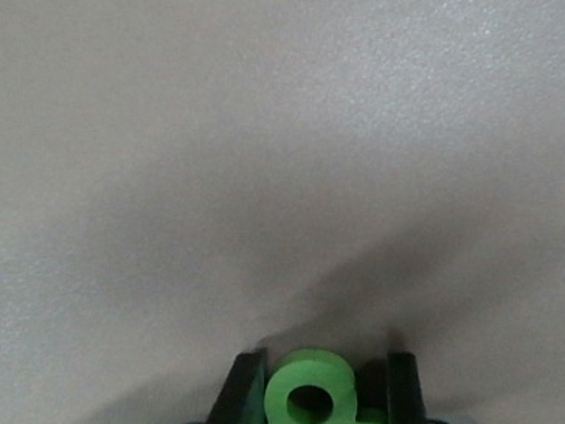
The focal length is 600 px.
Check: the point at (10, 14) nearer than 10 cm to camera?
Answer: no
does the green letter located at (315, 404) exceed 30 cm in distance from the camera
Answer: no
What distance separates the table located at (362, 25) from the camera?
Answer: The table located at (362, 25) sits about 14.7 cm away.
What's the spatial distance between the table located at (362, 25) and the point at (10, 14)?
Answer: Roughly 9.2 cm.
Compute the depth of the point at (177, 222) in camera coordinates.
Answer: It's 16.3 cm away.
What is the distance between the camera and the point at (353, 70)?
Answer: 14.9 cm or so.
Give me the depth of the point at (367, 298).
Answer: It's roughly 15.6 cm from the lens.
